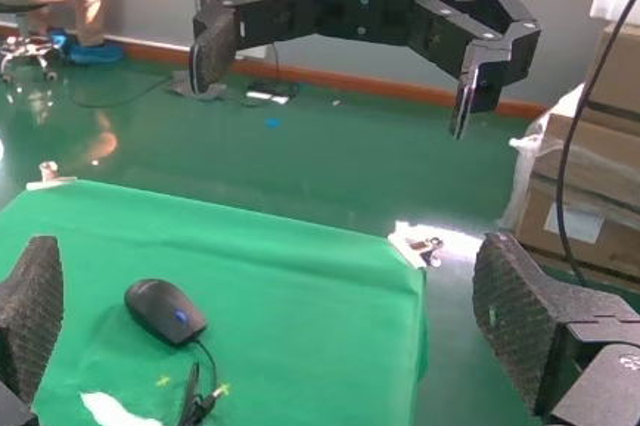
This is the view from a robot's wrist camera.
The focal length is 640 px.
Tell me if the black mouse located at (165,311) is wider than 3 centimeters. Answer yes or no.
Answer: Yes.
Actual length of the black mouse located at (165,311), please. [cm] Leave out the unit.
Answer: 9.5
